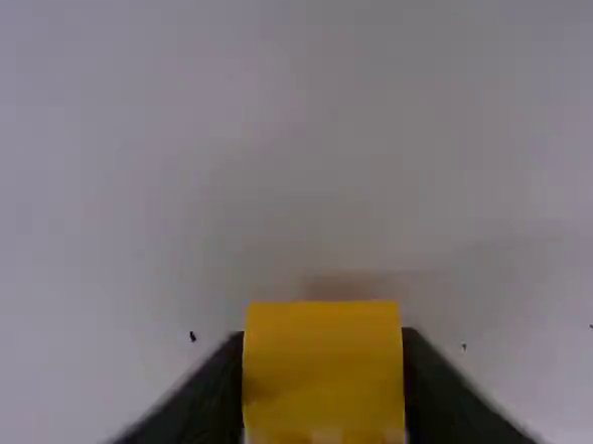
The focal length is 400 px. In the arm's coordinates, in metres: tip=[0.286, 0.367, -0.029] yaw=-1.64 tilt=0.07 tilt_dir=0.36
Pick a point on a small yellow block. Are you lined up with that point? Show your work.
Small yellow block: pixel (322, 375)
Where the gripper would land: (326, 351)
Offset right in the picture ≈ 0.000 m
Offset up in the picture ≈ 0.010 m, after correcting for the viewing angle (in raw pixels, the point is below the landing spot)
Picture right, in the arm's axes = (cos(yaw), sin(yaw)) = (cos(-1.64), sin(-1.64)) = (-0.069, -0.998)
Picture up, in the arm's axes = (-sin(yaw), cos(yaw)) = (0.998, -0.069)
Move = offset right * picture right + offset up * picture up = 0.000 * (-0.069, -0.998) + 0.010 * (0.998, -0.069) = (0.010, -0.001) m
Goal = tip + move = (0.286, 0.367) + (0.010, -0.001) = (0.296, 0.366) m
Distance to move = sqrt(0.010^2 + (-0.001)^2) = 0.010 m
Lined up (within 0.02 m)? 0.010 < 0.02, so yes
